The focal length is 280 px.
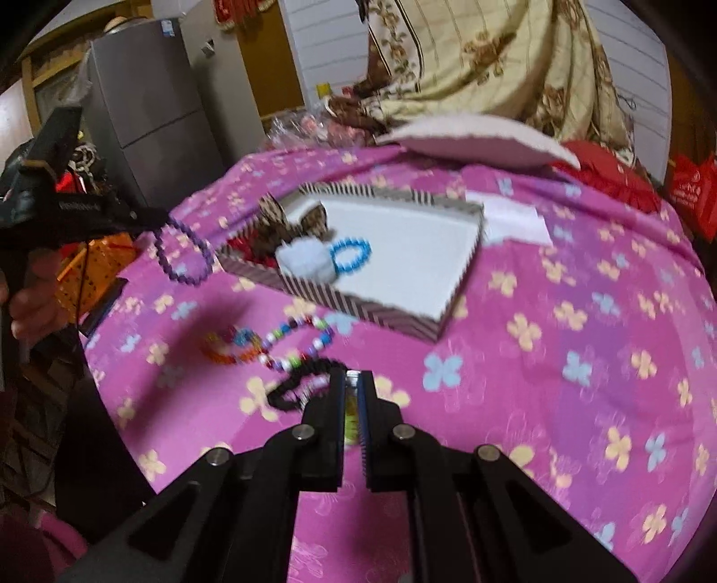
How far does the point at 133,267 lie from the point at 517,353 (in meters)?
0.726

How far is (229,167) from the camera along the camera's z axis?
1622mm

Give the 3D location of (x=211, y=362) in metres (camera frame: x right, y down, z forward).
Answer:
(-0.151, 0.062, 0.277)

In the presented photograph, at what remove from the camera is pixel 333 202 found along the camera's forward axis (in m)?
0.475

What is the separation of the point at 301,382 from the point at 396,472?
18.4cm

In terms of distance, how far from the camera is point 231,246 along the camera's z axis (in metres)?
0.376

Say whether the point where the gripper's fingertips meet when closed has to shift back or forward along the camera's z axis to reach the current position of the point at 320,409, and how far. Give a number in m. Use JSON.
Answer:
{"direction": "back", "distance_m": 0.037}

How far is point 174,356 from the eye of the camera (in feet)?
0.962

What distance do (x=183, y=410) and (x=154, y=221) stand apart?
189mm

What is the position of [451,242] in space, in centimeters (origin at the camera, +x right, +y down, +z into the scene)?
(14.0, -8.5, 33.8)

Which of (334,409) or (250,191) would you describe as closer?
(334,409)

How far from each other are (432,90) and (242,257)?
2.917 feet

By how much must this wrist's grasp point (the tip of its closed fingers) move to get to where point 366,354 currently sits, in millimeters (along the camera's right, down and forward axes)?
(18, 8, 121)

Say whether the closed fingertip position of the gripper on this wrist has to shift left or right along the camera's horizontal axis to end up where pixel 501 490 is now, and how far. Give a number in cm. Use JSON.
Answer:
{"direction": "right", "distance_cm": 3.8}

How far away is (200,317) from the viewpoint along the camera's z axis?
1.093ft

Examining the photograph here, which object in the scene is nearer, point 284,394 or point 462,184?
point 284,394

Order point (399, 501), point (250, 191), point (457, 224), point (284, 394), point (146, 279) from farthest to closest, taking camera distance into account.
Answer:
point (250, 191) > point (146, 279) > point (457, 224) > point (284, 394) > point (399, 501)

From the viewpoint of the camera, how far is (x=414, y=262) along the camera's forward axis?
0.325 m

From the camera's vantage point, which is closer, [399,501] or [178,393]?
[399,501]

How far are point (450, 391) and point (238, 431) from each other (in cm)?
18.9

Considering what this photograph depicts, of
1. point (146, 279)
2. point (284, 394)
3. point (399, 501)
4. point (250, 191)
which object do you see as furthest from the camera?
point (250, 191)

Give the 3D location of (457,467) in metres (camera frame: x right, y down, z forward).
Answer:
(0.032, 0.046, 0.065)

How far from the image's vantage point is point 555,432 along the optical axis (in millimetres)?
155

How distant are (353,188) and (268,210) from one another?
0.485 feet

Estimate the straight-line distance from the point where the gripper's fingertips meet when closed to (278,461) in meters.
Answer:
0.068

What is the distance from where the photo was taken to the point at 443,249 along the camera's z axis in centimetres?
33.2

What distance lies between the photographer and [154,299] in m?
0.391
